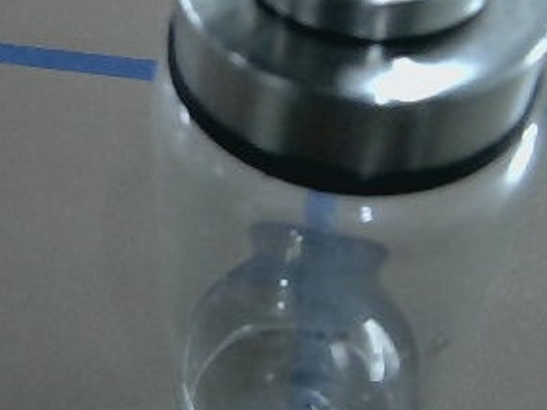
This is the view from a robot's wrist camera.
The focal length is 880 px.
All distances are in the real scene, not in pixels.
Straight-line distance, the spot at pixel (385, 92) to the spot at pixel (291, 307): 2.6 in.
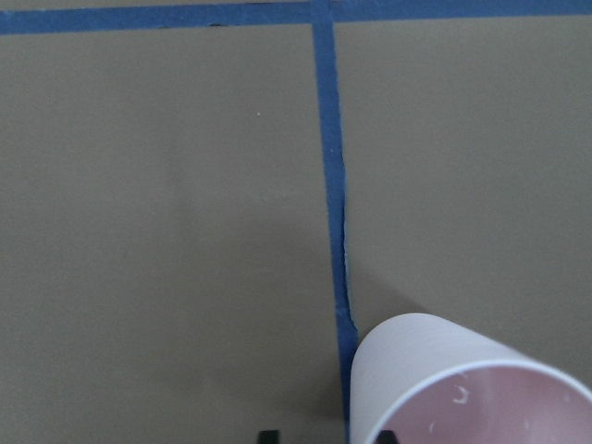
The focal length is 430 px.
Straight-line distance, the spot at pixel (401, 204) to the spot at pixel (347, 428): 4.2 in.
